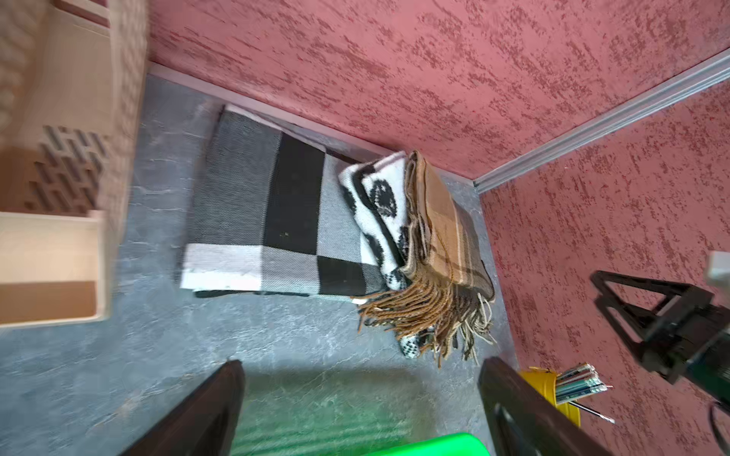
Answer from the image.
> Is the target, the tan organizer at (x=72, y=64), left or right of where the fingers are? Answer in JSON.
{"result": "left"}
> Along the tool's up/down axis, how far is the tan organizer from the gripper's pointing line (mm)? Answer in JSON. Use signs: + is up.
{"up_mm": 110}
> What distance is the tan organizer from the camera at (mm)? Answer in JSON.
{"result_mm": 274}
